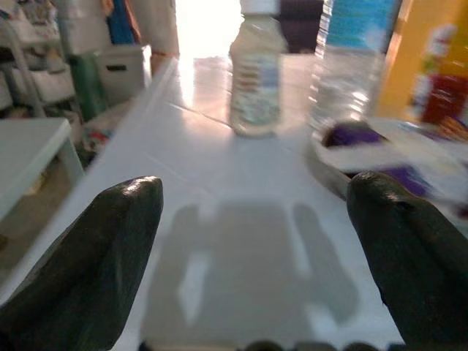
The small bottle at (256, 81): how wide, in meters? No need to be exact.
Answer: 0.05 meters or so.
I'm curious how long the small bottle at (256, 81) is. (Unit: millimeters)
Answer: 116 millimeters.
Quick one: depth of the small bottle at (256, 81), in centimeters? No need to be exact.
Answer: Roughly 30 centimeters from the viewpoint.
